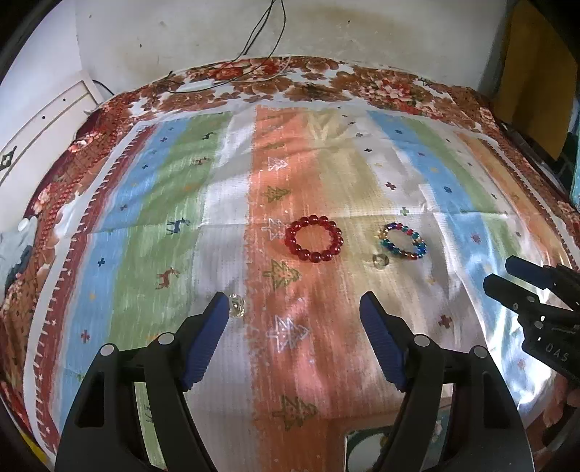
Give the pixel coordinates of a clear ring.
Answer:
[380,260]

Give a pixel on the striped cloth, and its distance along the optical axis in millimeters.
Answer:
(152, 203), 309 millimeters

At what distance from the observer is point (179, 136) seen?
0.438 meters

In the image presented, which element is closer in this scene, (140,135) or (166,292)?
(166,292)

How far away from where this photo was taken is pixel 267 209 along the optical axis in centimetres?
31.0

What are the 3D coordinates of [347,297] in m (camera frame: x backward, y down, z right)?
(-0.236, 0.064, 0.059)

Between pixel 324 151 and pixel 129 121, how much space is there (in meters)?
0.657

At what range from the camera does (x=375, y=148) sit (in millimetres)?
413

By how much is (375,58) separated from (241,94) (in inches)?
24.91

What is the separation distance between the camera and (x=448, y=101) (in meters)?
0.660

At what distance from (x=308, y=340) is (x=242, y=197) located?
21.8 cm

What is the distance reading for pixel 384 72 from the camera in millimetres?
697

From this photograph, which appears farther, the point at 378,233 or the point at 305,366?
the point at 378,233

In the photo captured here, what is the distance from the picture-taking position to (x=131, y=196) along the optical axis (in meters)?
0.321

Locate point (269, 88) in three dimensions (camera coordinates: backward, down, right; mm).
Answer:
(-606, -494, -81)

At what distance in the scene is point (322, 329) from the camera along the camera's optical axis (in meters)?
0.213

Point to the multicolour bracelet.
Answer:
[403, 241]

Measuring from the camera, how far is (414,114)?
58.3cm

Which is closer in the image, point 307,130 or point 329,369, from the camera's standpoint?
point 329,369

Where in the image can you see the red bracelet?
(314,239)

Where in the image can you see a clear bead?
(236, 306)

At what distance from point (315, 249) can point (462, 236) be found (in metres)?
0.251
